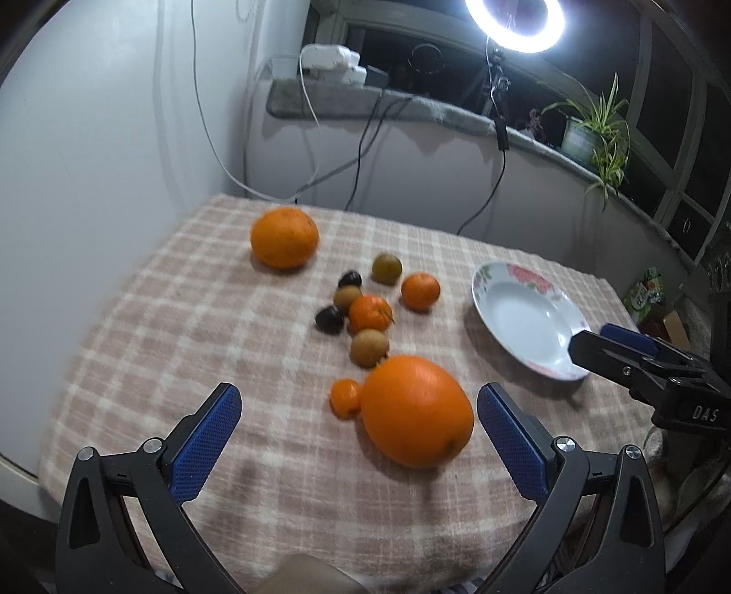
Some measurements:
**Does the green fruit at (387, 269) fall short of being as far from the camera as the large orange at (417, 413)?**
no

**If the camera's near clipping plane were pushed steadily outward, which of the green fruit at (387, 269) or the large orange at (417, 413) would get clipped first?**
the large orange

